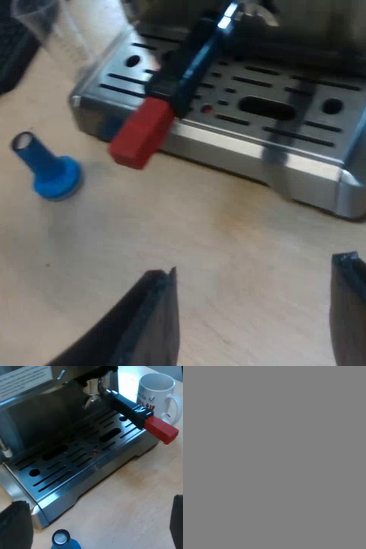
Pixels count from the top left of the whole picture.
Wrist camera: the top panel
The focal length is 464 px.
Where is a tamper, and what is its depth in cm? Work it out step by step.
Pixel: (47, 168)
Endpoints: (12, 149), (76, 189)
Apparent size = √((76 − 12)² + (189 − 149)²) = 75 px
True size ≈ 7.3 cm
Depth = focal length × true size ÷ apparent size = 464 × 7.3 ÷ 75 = 45.2 cm
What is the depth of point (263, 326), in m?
0.374
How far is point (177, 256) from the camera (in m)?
0.424
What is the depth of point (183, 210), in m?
0.449
